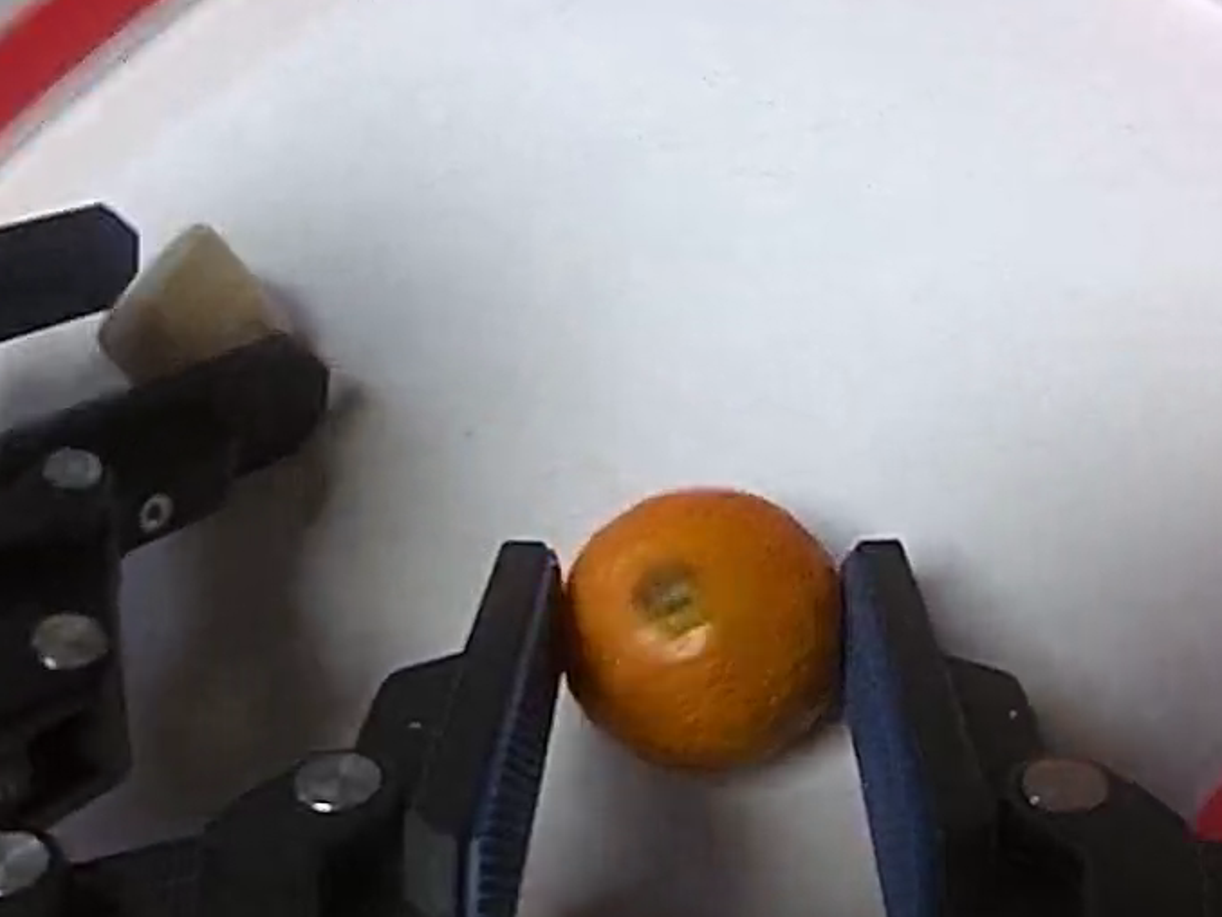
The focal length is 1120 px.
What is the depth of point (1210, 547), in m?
0.125
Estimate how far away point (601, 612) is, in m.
0.114
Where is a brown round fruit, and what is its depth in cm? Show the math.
Position in the image: (701, 605)
Opposite edges: (702, 490), (702, 769)
Size in pixels = 769 - 490 = 279 px
Real size ≈ 3.0 cm
Depth = focal length · real size / size in pixels = 1120 · 3.0 / 279 = 12.0 cm
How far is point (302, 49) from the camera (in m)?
0.215
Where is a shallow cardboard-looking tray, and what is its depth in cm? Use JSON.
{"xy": [690, 74], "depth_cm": 18.6}
